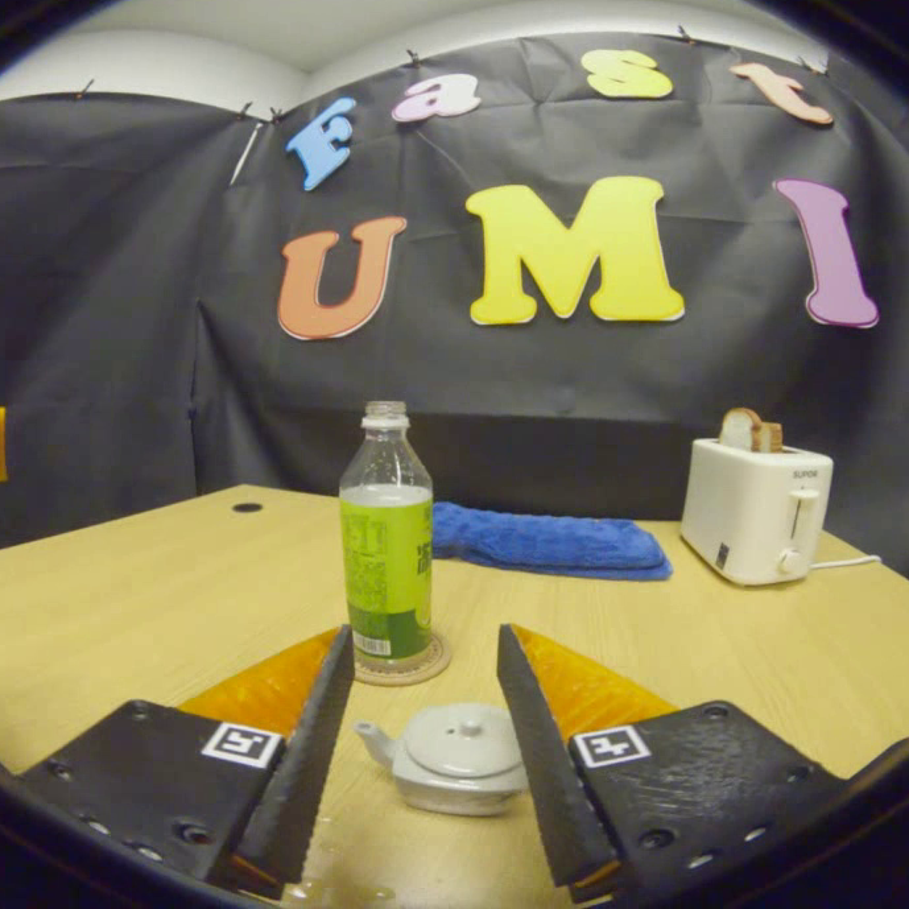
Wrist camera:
Query: To get the white toaster out of the picture by the longest sideways route, do I slide it left or right?
Result: left
Query: If this photo were printed on thin paper and viewed through the back against a light, would the bottle at 383,482 appear to the left or right of the white toaster?
Result: right
